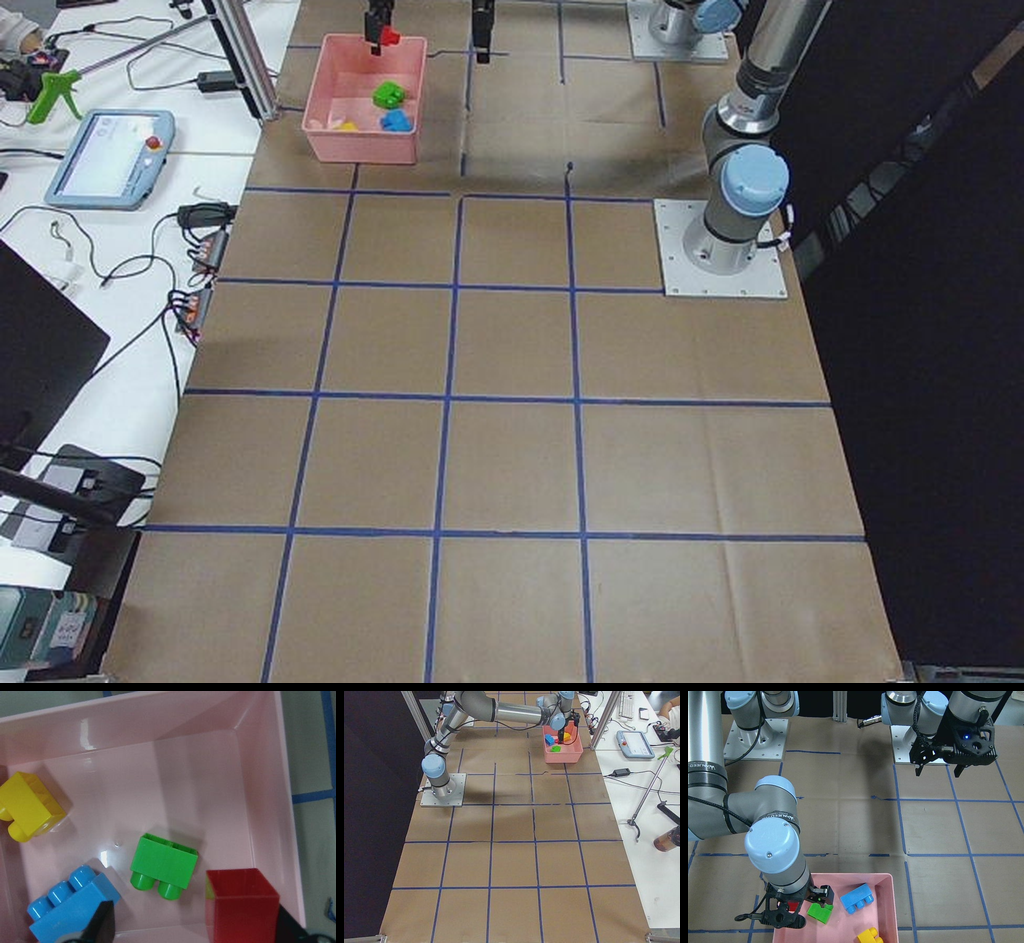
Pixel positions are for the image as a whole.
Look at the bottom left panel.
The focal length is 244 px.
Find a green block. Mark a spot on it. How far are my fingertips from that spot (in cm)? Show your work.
Where the fingertips would meet: pixel (187, 904), depth ≈ 16.0 cm
Green block: pixel (163, 864), depth ≈ 25.6 cm
Forward = object depth − fingertip depth = 25.6 − 16.0 = 9.6 cm
Right of the fingertips ≈ -1.8 cm
Down from the fingertips ≈ -0.8 cm
Total distance = √(forward² + right² + down²) = √(9.6² + (-1.8)² + (-0.8)²) = 9.8 cm
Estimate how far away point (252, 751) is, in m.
0.236
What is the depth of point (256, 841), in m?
0.269
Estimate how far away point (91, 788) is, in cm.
29.1
